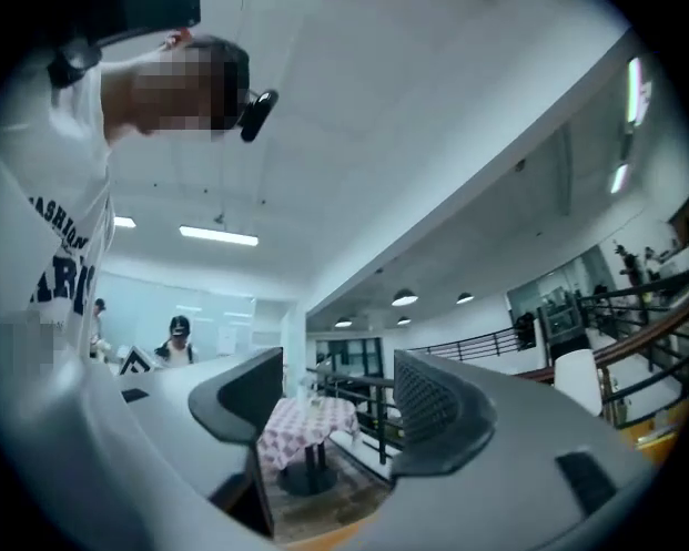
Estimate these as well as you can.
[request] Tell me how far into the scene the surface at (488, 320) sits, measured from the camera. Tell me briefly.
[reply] Approximately 4.52 m.
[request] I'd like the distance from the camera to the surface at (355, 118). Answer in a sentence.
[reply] Its depth is about 1.72 m.
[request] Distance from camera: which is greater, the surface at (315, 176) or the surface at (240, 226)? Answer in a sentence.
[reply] The surface at (240, 226) is more distant.
